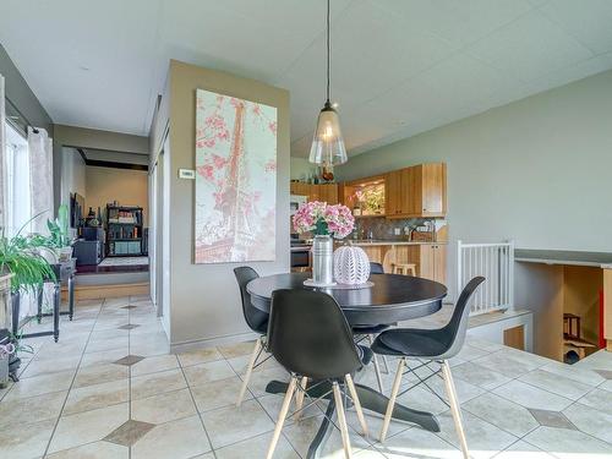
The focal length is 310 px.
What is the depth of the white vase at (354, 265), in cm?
202.7
